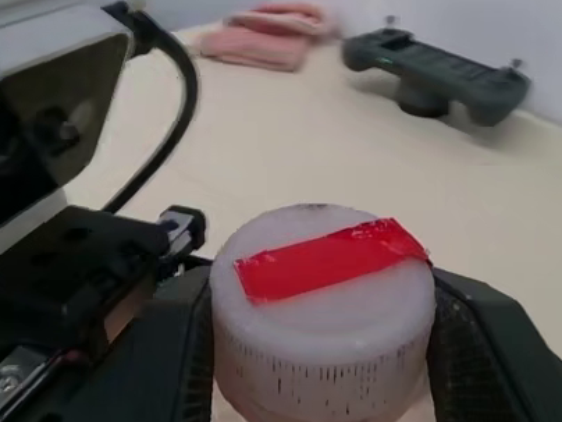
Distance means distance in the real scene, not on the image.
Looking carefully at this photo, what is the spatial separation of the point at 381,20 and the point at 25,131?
72.4 centimetres

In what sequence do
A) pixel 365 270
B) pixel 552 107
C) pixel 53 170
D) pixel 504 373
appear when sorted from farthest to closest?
pixel 552 107, pixel 53 170, pixel 365 270, pixel 504 373

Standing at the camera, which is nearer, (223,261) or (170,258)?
(223,261)

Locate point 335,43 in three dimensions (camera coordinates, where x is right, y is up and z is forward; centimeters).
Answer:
(7.9, 24.1, 80.2)

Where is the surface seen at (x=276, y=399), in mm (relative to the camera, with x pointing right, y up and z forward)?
(-1, -29, 83)

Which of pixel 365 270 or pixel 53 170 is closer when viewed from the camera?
pixel 365 270

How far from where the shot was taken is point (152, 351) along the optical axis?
0.227 feet

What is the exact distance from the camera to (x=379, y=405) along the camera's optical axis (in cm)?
8.5

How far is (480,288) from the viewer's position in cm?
8.4

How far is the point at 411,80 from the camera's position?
2.036 ft

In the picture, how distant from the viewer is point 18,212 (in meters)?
0.120

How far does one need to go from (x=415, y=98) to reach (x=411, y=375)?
57.6 centimetres

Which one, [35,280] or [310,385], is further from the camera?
[35,280]

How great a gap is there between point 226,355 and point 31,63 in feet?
0.197

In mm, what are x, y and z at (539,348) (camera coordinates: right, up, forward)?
(33, -18, 70)

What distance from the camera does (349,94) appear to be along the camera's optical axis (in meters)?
0.671

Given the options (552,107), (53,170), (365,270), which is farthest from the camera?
(552,107)

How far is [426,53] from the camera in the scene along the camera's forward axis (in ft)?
2.125

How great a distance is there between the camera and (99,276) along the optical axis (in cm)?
12.8

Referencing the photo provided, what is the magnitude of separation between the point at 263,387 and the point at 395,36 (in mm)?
644

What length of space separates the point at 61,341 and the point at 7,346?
1.4cm

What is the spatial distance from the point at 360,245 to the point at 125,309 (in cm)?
6.4

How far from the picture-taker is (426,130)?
607 mm
